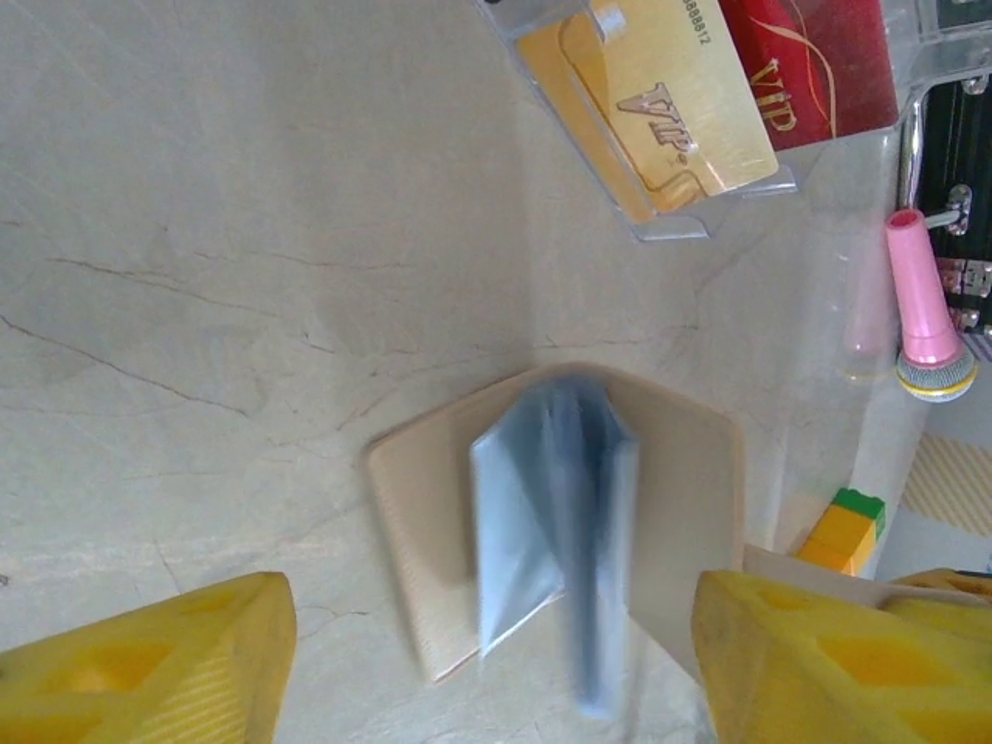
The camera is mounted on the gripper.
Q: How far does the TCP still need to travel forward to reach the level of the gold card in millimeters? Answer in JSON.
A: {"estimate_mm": 138}
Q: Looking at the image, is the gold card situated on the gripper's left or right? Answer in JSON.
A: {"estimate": "right"}
